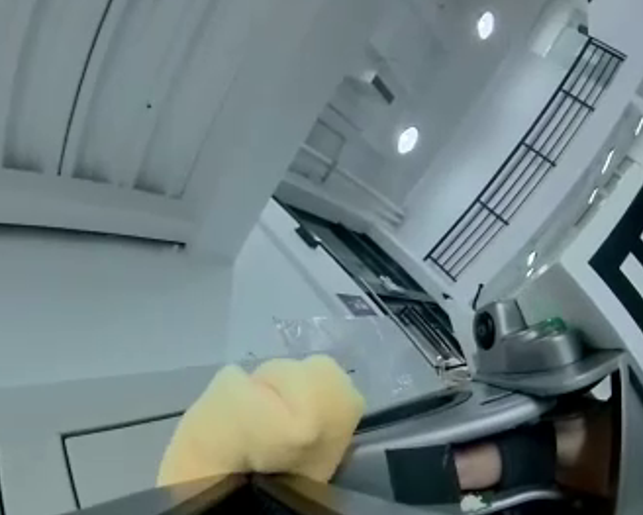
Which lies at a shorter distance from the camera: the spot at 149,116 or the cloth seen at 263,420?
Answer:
the cloth seen at 263,420
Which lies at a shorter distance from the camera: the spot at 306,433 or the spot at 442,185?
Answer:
the spot at 306,433
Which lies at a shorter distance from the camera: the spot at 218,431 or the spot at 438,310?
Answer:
the spot at 218,431
